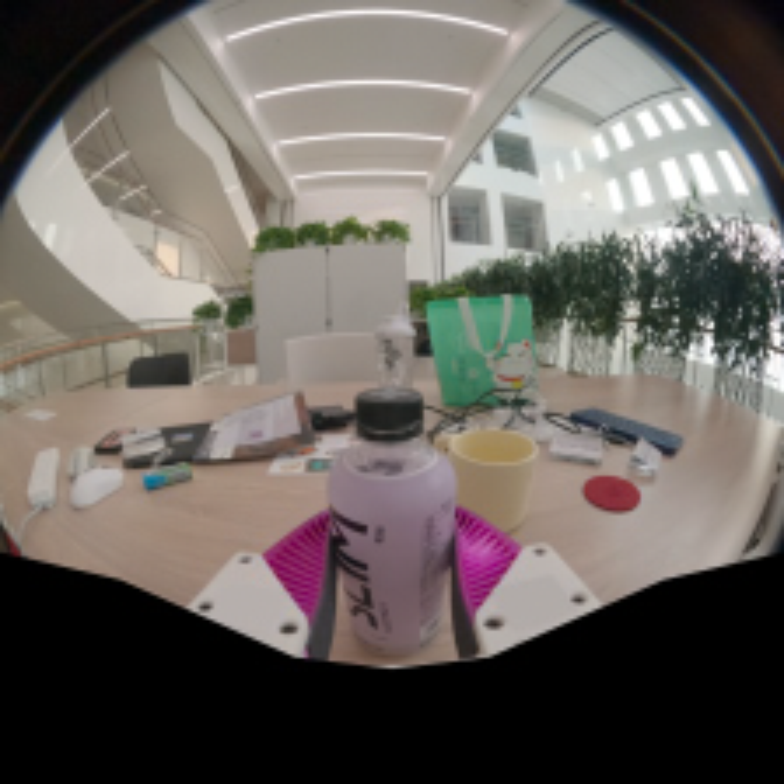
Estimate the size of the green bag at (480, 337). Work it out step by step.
True size ≈ 21.7 cm
Edge pixels: (477, 297), (486, 391)
Size in pixels = √((486 − 477)² + (391 − 297)²) = 94 px
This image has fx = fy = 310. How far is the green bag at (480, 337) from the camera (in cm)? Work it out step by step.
Distance from the camera = focal length × true size / size in pixels = 310 × 21.7 / 94 = 71.6 cm
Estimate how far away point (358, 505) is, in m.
0.10
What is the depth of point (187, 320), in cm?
414.4
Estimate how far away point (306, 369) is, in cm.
110.5
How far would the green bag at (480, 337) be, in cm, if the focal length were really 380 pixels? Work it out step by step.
Distance from the camera = focal length × true size / size in pixels = 380 × 21.7 / 94 = 87.7 cm
